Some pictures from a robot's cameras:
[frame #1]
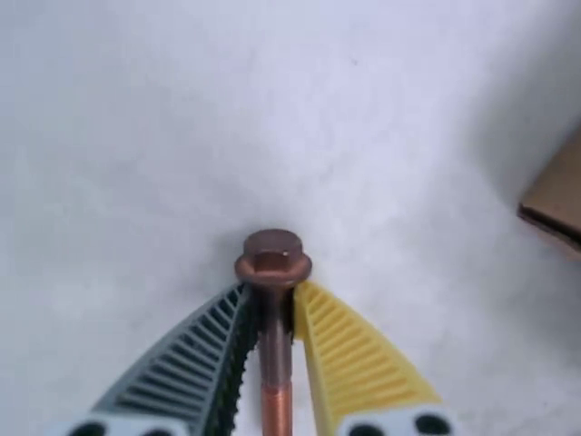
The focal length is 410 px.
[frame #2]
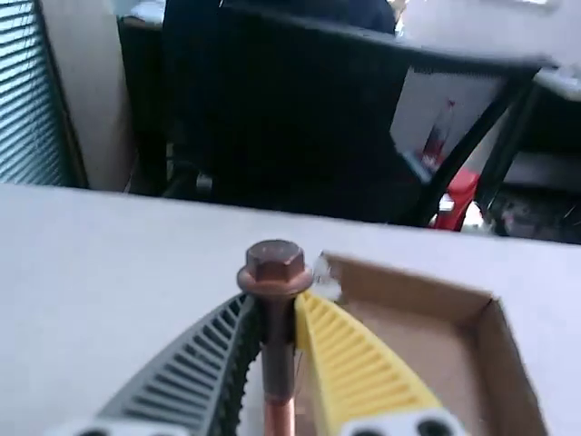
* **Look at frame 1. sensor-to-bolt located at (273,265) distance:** 116 millimetres
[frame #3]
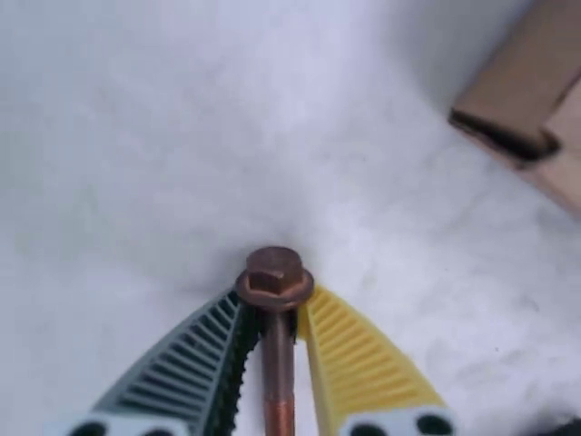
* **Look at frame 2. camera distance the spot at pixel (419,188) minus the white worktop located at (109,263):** 323 millimetres
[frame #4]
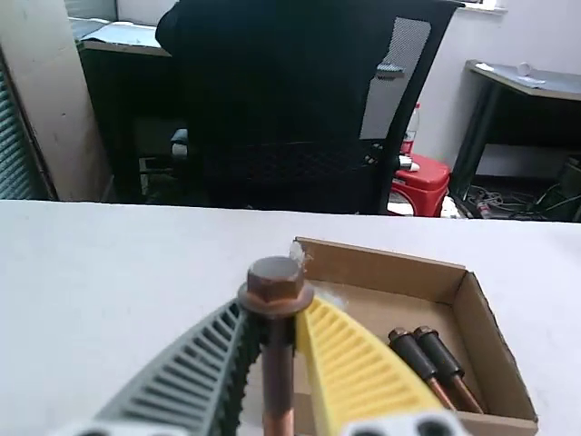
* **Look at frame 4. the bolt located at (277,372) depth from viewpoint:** 123 millimetres
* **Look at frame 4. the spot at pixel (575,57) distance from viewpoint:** 1673 millimetres
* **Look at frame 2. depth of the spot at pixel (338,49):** 491 millimetres
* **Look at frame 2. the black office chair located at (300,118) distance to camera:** 562 millimetres
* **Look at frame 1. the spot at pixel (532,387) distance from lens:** 142 millimetres
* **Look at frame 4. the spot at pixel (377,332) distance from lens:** 305 millimetres
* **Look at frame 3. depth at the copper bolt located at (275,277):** 108 millimetres
